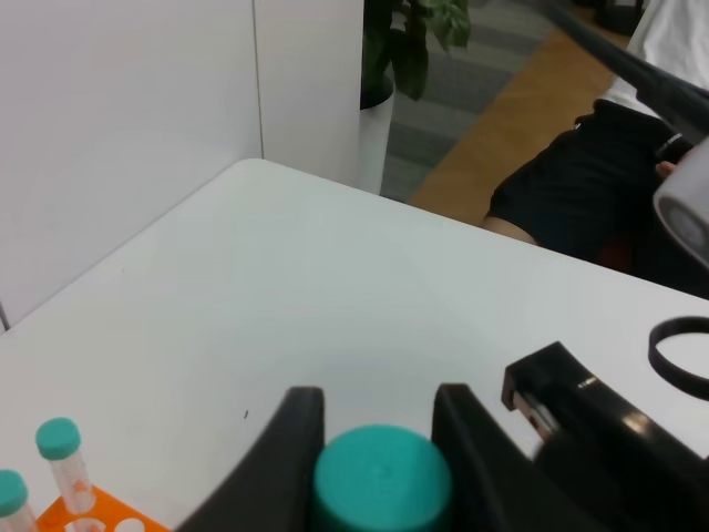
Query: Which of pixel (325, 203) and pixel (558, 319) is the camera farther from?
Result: Pixel (325, 203).
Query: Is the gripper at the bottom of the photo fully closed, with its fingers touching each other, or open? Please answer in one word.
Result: Open
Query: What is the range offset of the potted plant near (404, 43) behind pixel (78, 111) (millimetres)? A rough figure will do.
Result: 767mm.
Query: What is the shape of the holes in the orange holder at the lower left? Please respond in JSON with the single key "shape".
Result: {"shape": "round"}
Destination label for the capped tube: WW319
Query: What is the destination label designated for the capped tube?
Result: The label is WW319.
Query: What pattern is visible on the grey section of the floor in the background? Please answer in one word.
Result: Striped
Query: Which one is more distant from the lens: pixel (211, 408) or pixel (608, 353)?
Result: Pixel (608, 353).
